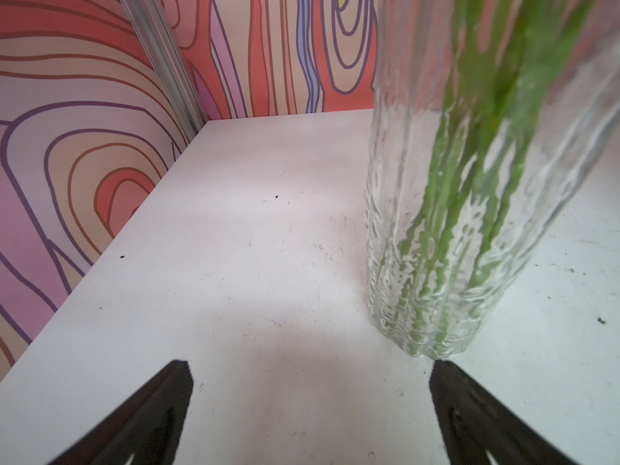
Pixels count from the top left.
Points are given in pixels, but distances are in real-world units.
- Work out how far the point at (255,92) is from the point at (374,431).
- 0.445 m
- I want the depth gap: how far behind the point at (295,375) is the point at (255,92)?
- The point at (255,92) sits 0.259 m further back.
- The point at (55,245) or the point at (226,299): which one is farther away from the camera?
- The point at (55,245) is the more distant one.
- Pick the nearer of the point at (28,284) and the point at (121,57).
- The nearer one is the point at (28,284).
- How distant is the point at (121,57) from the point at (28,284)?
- The distance is about 0.272 m.
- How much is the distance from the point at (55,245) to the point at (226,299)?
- Looks like 0.205 m.
